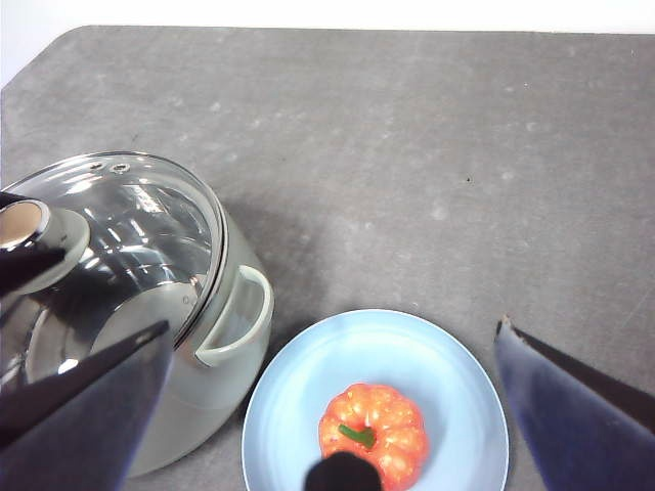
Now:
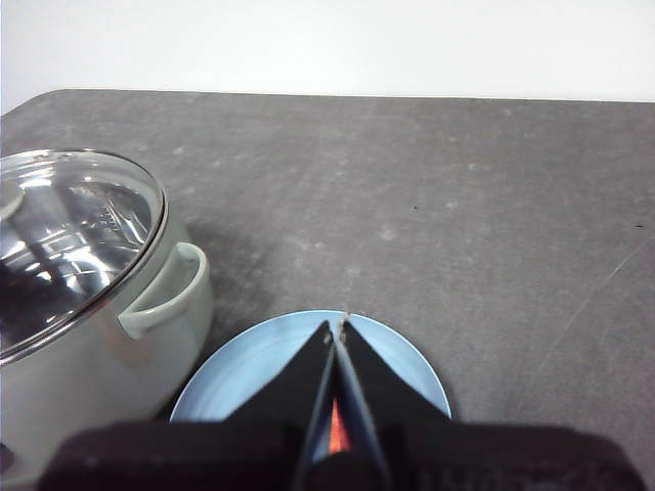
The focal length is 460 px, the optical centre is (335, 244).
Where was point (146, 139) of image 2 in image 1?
[181, 92]
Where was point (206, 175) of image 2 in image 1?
[247, 138]
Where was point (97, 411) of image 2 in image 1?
[184, 424]
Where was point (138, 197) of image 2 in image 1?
[193, 205]
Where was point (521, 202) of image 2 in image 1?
[583, 173]
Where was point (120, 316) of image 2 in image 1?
[197, 352]
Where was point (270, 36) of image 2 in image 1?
out of view
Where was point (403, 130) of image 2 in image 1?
[454, 77]
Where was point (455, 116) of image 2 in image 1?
[512, 56]
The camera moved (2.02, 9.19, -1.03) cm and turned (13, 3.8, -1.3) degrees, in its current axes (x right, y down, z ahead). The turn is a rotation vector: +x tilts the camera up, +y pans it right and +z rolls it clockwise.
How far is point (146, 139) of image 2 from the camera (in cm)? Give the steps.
In image 1: (181, 92)
Lens distortion: small
With the camera's turn undone = (181, 92) rotated by (-13, -3.8, 1.3) degrees = (157, 196)
Disparity in y = 196 - 139 = 57 px
Pixels from centre = 196 - 244 = -48 px
Depth = (focal length * move down - pixels from centre * move ahead) / disparity = (460 * 9.19 - (-48) * (-1.03)) / 57 = (4227.4 - 49.44) / 57 = 4177.96 / 57 = 73.3 cm
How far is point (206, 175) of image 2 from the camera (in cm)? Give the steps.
In image 1: (247, 138)
Lens distortion: small
With the camera's turn undone = (247, 138) rotated by (-13, -3.8, 1.3) degrees = (219, 241)
Disparity in y = 241 - 175 = 66 px
Pixels from centre = 241 - 244 = -3 px
Depth = (focal length * move down - pixels from centre * move ahead) / disparity = (460 * 9.19 - (-3) * (-1.03)) / 66 = (4227.4 - 3.09) / 66 = 4224.31 / 66 = 64.0 cm
